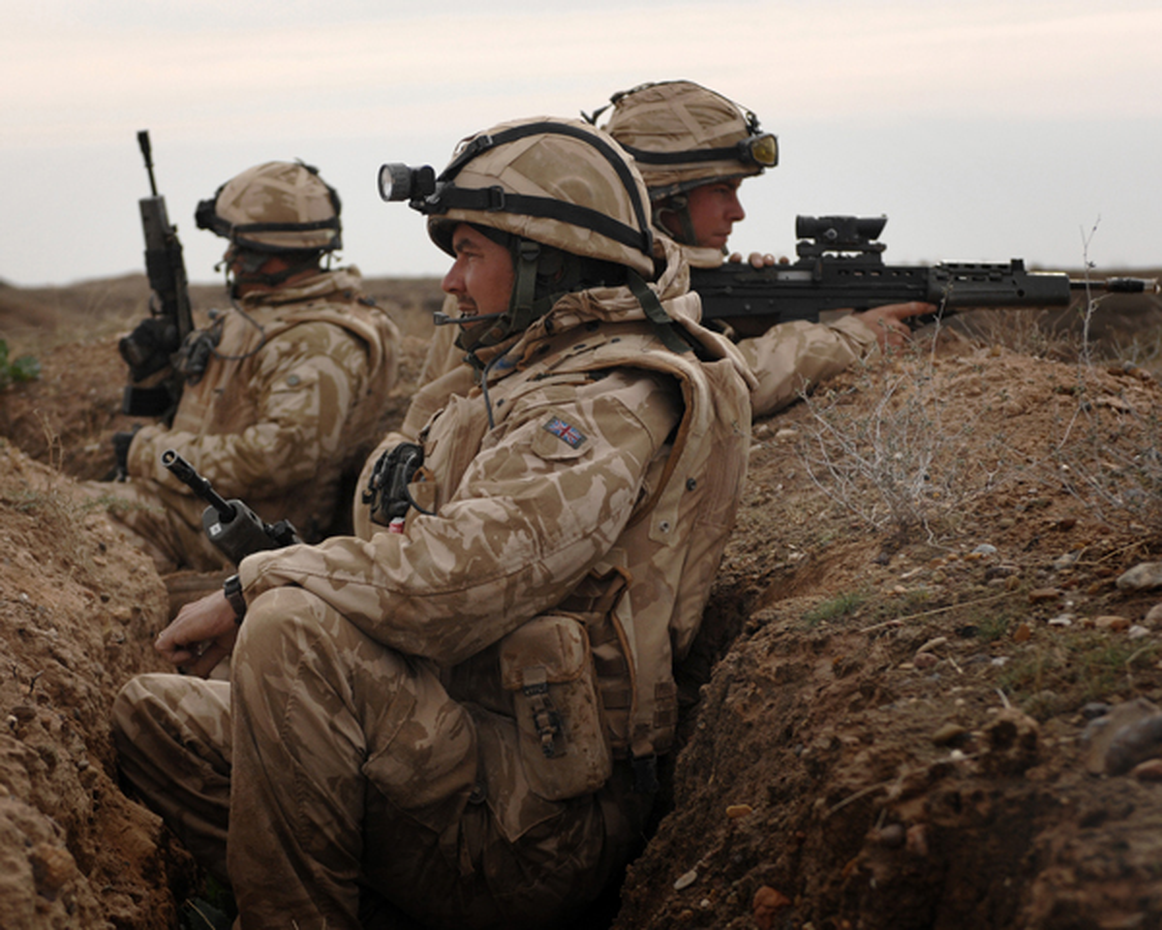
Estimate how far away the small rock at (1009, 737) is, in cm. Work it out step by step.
Endpoints: (1009, 708), (1009, 775)
Real span ≈ 11.5 cm
Apparent span = 775 - 708 = 67 px
Focal length ≈ 1160 px
Depth = focal length · real span / apparent span = 1160 · 11.5 / 67 = 199.1 cm
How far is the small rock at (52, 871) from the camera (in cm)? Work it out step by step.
Endpoints: (51, 844), (51, 899)
Real span ≈ 12.0 cm
Apparent span = 899 - 844 = 55 px
Depth = focal length · real span / apparent span = 1160 · 12.0 / 55 = 253.1 cm
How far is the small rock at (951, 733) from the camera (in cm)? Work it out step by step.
Endpoints: (931, 739), (967, 732)
Real span ≈ 6.7 cm
Apparent span = √((967 - 931)² + (739 - 732)²) = 37 px
Depth = focal length · real span / apparent span = 1160 · 6.7 / 37 = 210.1 cm
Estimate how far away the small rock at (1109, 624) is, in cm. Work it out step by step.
Endpoints: (1093, 622), (1130, 623)
Real span ≈ 7.5 cm
Apparent span = √((1130 - 1093)² + (623 - 622)²) = 37 px
Depth = focal length · real span / apparent span = 1160 · 7.5 / 37 = 235.1 cm
